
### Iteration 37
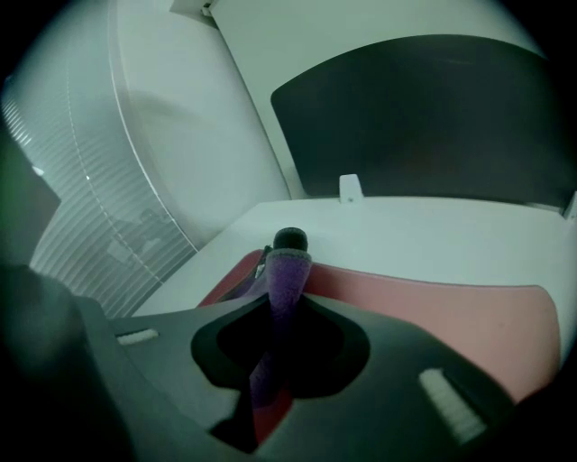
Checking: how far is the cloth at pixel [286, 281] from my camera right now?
Roughly 3.5 in.
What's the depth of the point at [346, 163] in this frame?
Roughly 8.9 in.
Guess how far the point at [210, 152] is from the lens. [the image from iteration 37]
Roughly 15.1 in.
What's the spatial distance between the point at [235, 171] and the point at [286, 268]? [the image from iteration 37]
Roughly 18.6 in.

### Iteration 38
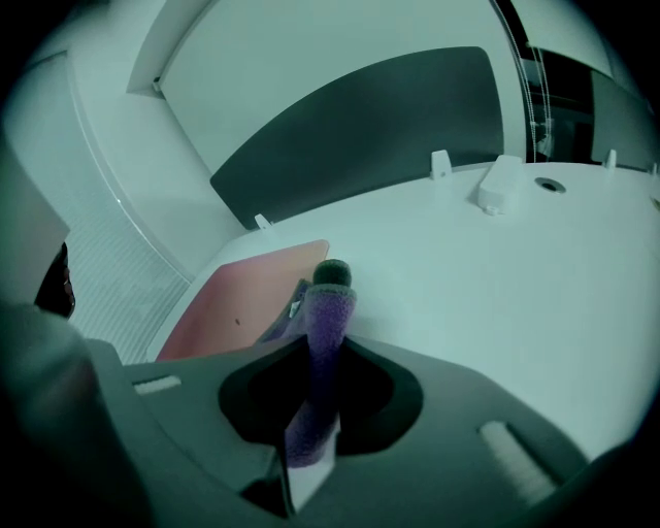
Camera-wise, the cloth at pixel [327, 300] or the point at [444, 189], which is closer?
The cloth at pixel [327, 300].
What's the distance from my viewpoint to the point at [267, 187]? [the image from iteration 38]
Roughly 16.3 in.
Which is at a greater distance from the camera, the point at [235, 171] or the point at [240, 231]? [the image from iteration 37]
The point at [235, 171].

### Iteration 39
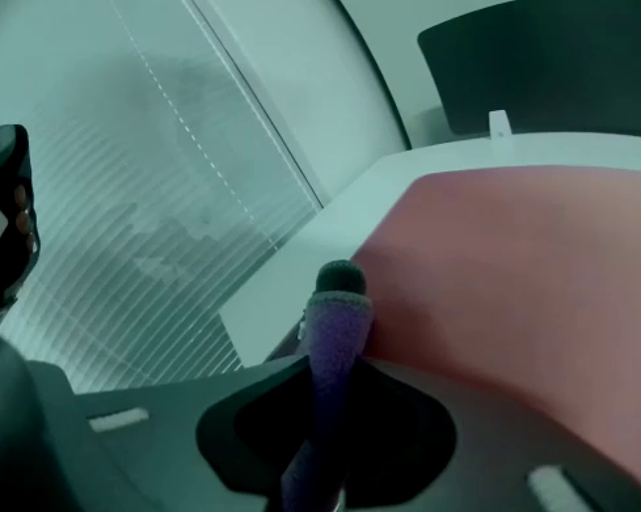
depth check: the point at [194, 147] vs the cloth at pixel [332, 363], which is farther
The point at [194, 147].
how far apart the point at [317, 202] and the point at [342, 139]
Roughly 8.0 in.
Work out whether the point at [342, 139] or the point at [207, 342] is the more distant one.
The point at [342, 139].
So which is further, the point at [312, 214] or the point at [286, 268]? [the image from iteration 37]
The point at [312, 214].

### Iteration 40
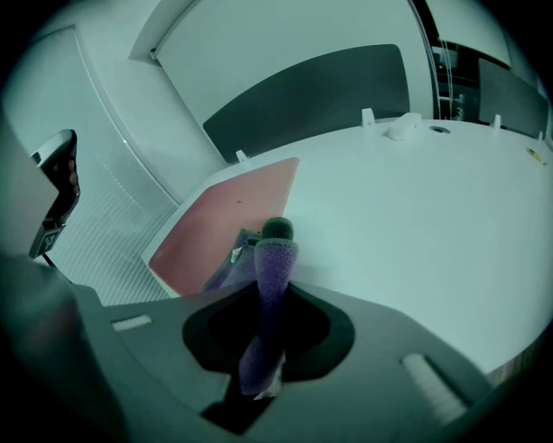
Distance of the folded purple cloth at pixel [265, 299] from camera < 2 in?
No.
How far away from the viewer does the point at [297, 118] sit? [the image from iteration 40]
Roughly 15.9 in.
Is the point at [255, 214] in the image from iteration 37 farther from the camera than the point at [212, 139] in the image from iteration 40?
No.
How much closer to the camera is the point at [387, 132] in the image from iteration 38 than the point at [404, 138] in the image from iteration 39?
17.7 in.
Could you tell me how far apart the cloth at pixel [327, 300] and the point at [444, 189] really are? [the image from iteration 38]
Roughly 12.8 in.
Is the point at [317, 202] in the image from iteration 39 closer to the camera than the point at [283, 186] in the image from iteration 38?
No.
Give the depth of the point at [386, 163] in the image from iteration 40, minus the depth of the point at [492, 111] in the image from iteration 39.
-2.9 in.
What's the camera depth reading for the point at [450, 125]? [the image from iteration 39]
Roughly 13.9 in.
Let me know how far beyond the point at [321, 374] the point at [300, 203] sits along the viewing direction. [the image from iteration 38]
Roughly 13.7 in.
